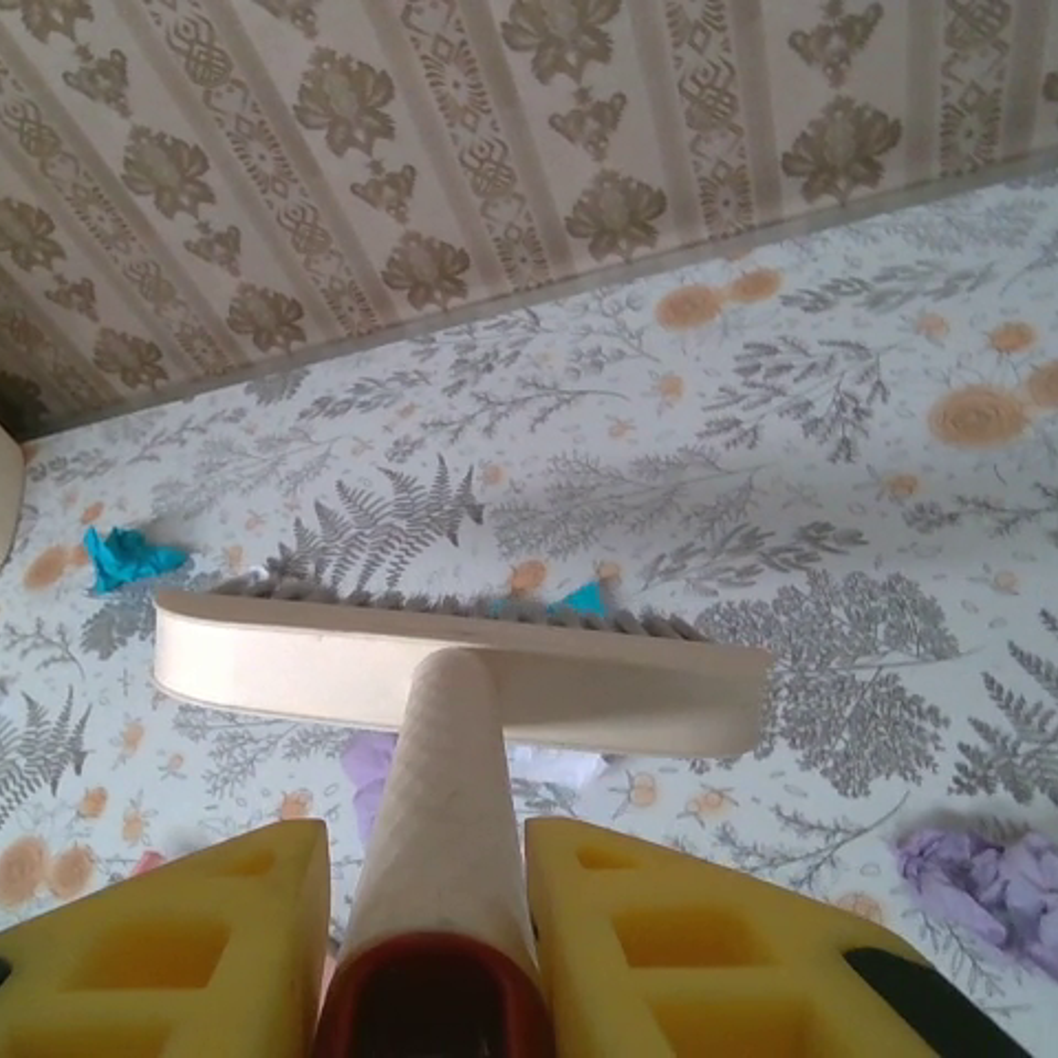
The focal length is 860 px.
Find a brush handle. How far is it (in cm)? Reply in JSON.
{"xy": [441, 871], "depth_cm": 8.4}
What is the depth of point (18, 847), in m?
0.510
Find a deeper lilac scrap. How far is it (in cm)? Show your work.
Location: (1015, 893)
Endpoints: (979, 935), (1031, 833)
Size in the image = √((1031 - 979)² + (935 - 833)²) = 114 px
Actual size ≈ 3.9 cm
Depth = focal length × actual size / size in the image = 860 × 3.9 / 114 = 29.4 cm
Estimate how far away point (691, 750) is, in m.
0.204
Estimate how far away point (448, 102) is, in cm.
53.8
